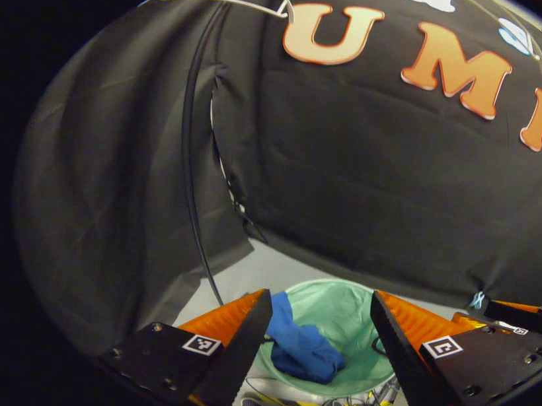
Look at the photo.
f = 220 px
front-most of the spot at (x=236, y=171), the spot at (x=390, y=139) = the spot at (x=390, y=139)
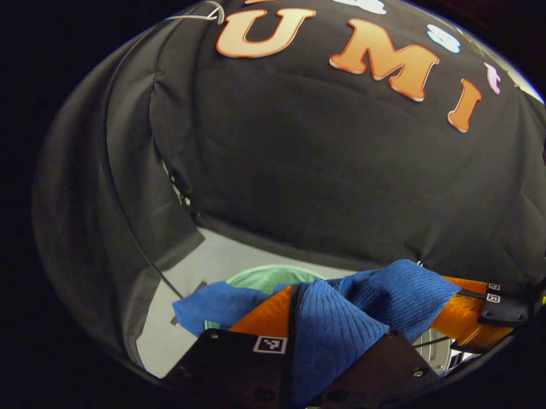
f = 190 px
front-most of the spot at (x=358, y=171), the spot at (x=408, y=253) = the spot at (x=358, y=171)
